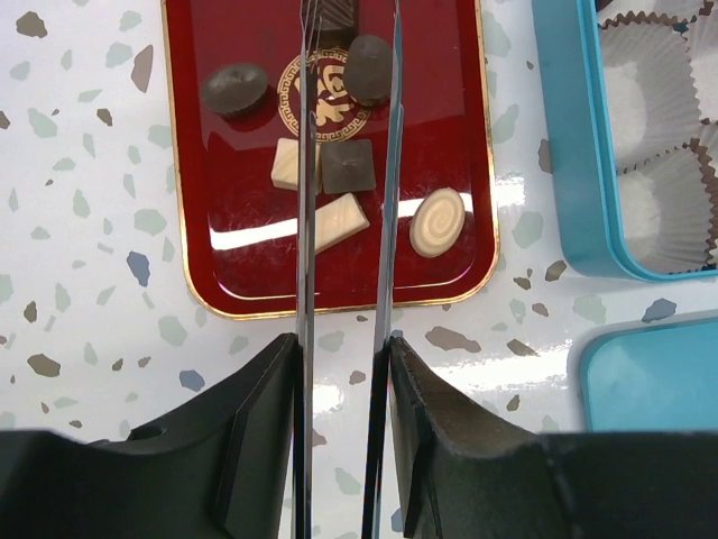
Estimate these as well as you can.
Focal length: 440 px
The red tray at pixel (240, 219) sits 0.13 metres from the gripper's fingertips.
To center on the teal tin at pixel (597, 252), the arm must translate right.
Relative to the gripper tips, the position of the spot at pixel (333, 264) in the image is higher.
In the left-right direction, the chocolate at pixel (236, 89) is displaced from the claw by 0.06 metres to the left.
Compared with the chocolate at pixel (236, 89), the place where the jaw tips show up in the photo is lower.
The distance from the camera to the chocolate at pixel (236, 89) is 0.23 metres.
